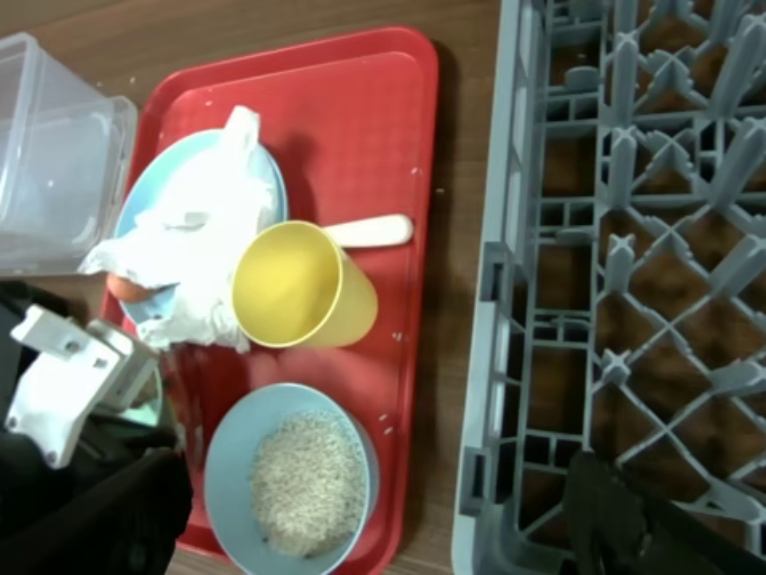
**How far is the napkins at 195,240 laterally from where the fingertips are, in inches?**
Left by 5.4 inches

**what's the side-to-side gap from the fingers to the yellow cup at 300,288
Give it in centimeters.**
Left by 5.2 centimeters

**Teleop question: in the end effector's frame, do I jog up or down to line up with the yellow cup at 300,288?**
Down

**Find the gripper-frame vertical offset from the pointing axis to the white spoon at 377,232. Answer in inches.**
Down by 1.9 inches

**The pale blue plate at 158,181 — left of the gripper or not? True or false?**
True

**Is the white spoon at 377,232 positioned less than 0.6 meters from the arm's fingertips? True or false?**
True

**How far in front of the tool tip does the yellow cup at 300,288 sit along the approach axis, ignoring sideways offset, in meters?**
0.256 meters

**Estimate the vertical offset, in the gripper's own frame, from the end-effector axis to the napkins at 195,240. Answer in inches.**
Down by 2.3 inches

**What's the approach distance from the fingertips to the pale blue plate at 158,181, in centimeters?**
39.6 centimeters

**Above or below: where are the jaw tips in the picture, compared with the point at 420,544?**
Above

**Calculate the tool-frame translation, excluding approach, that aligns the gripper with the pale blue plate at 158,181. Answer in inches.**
Left by 7.8 inches; down by 1.5 inches

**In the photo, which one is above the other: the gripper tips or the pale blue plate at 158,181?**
The pale blue plate at 158,181

